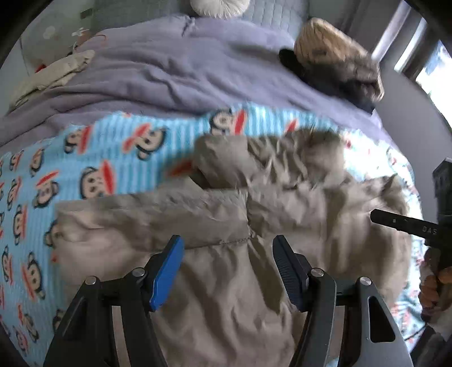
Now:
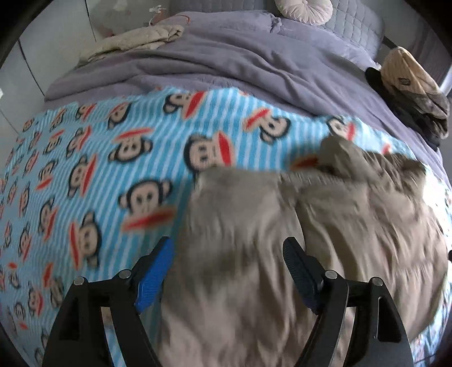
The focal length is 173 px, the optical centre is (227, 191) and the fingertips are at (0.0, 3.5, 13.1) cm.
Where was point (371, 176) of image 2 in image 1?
[244, 169]
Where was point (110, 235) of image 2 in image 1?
[46, 269]
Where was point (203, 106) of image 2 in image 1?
[92, 139]
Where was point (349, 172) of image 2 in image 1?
[215, 170]
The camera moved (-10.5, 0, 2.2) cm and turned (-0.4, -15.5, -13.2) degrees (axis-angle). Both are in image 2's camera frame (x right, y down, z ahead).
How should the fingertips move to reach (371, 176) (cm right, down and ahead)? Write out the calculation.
Same point in image 1: (244, 169)
Lens distortion: too large to triangulate
Depth by eye ≈ 16.0 cm
Right of the camera ≈ 18.0 cm
Down from the camera ≈ -1.8 cm
From the fingertips = (right, down, depth) - fingertips = (18.0, -1.8, 16.0) - (0.0, 3.5, 13.1) = (18.0, -5.3, 2.9) cm
Between the fingers? no
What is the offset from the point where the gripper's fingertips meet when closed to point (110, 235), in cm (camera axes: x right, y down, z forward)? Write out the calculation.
Same point in image 1: (46, 269)
Lens distortion: too large to triangulate
Depth by eye ≈ 18.1 cm
Right of the camera ≈ -15.0 cm
Down from the camera ≈ 5.6 cm
From the fingertips = (right, down, depth) - fingertips = (-15.0, 5.6, 18.1) - (0.0, 3.5, 13.1) = (-15.0, 2.1, 5.0) cm
Between the fingers? no
